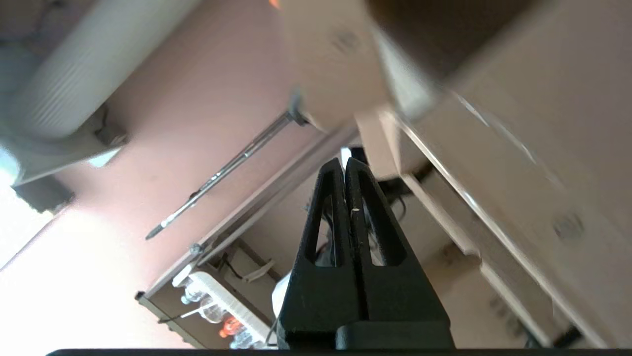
[request] How far off is point column 284, row 78 from whoever took this picture?
[reply] 1.196 m
[request] Roughly how far is point column 238, row 338 from point column 242, row 336 in the actual scene?
[reply] 0.043 m
[request] From where this photo was taken, how far away is point column 242, row 336?
[reply] 1.167 m
[request] Find the distance between point column 293, row 118 and the camera.
[reply] 1.193 m
[request] What's the distance between point column 293, row 118 and point column 284, row 78?
[reply] 0.156 m
[request] Please report the distance between the lens and point column 238, row 338.
[reply] 1.195 m
